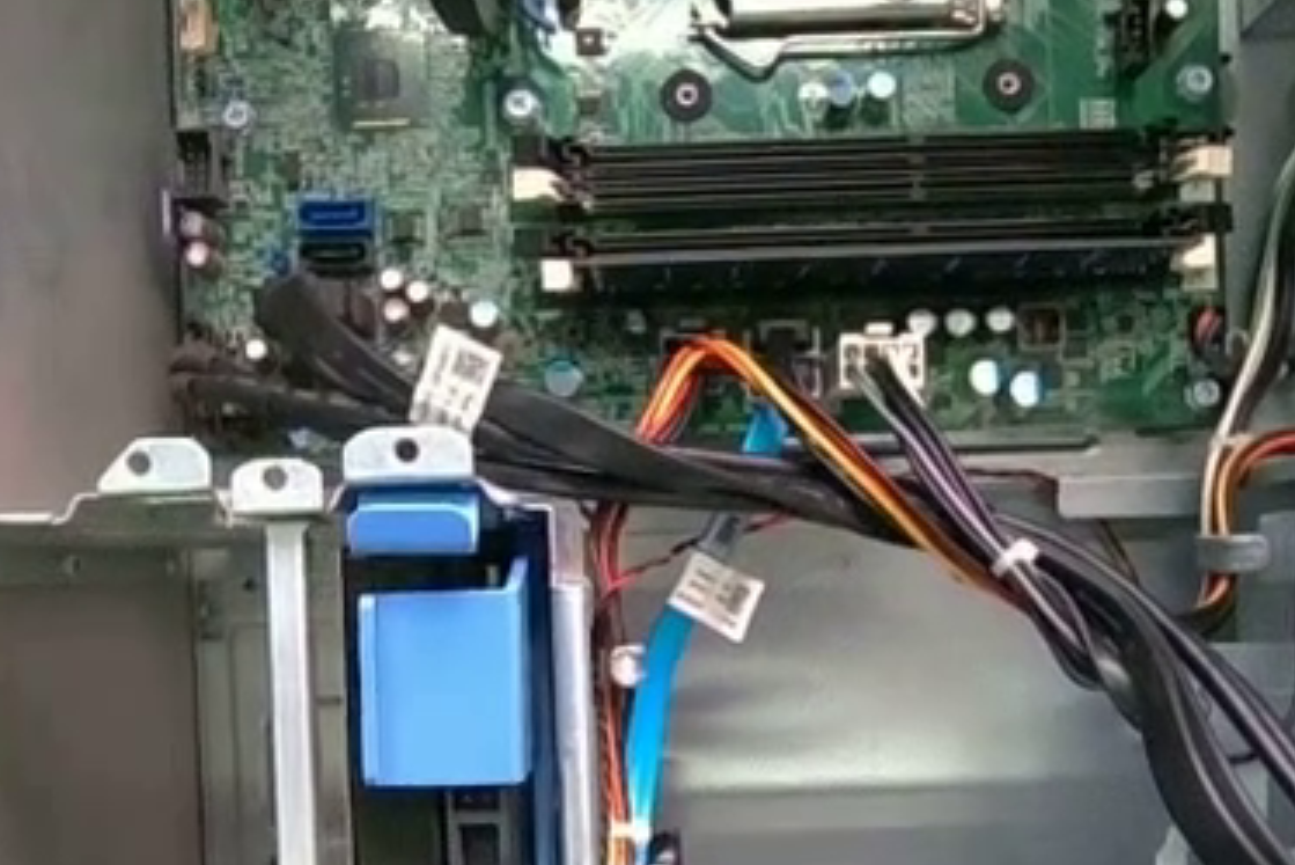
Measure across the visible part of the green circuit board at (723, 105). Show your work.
Physical size: about 24.3 cm
Opposite edges: (175, 105), (1220, 105)
Size in pixels = 1220 - 175 = 1045 px
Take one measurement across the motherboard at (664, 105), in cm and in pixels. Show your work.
Physical size: about 24.3 cm
Opposite edges: (175, 105), (1220, 105)
Size in pixels = 1220 - 175 = 1045 px
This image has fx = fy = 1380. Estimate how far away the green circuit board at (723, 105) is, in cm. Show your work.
Depth = focal length * physical size / size in pixels = 1380 * 24.3 / 1045 = 32.1 cm
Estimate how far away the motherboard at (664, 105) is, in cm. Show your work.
Depth = focal length * physical size / size in pixels = 1380 * 24.3 / 1045 = 32.1 cm
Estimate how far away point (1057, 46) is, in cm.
31.7
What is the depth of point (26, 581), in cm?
24.4
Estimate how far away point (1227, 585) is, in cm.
29.3
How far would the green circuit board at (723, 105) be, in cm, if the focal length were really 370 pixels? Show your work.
Depth = focal length * physical size / size in pixels = 370 * 24.3 / 1045 = 8.6 cm
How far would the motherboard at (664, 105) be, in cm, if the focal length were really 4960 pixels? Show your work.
Depth = focal length * physical size / size in pixels = 4960 * 24.3 / 1045 = 115.3 cm
